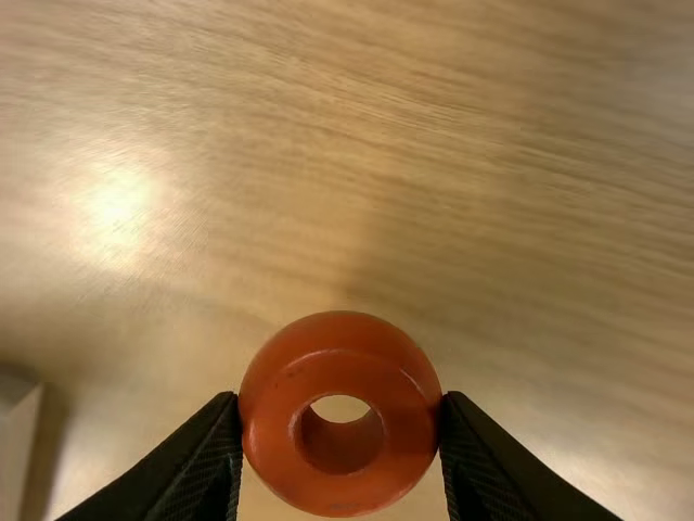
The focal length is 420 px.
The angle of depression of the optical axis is 74 deg.
